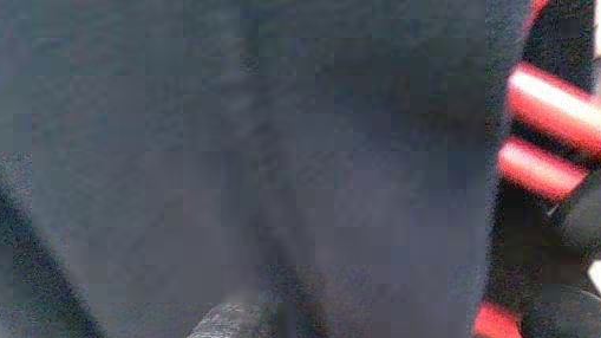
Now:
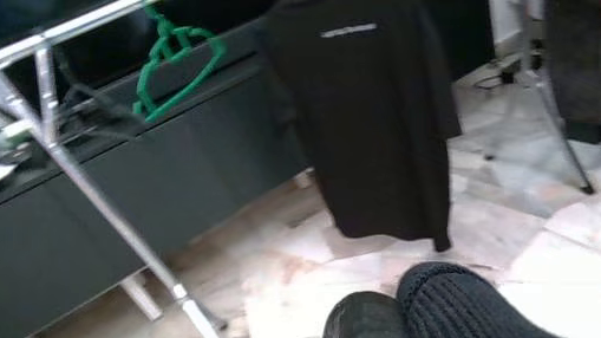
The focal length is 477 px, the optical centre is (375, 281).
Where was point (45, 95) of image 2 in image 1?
out of view
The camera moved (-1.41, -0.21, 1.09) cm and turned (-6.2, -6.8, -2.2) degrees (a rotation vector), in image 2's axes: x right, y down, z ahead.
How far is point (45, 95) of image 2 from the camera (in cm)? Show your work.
In image 1: out of view, so can't triangulate
Depth by eye ≈ 78.5 cm
